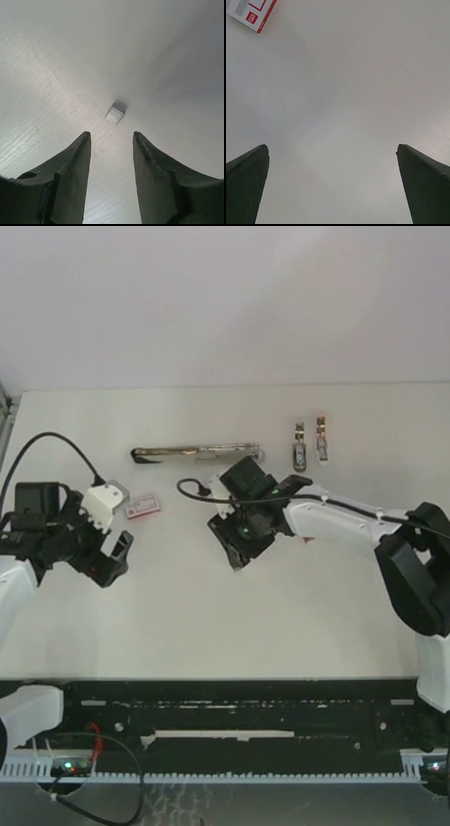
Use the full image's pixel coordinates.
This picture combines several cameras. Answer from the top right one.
To center the gripper on the small pink-and-white box at <251, 11>, go left or right?
left
What's the range from the camera to the small pink-and-white box at <251, 11>?
230 millimeters
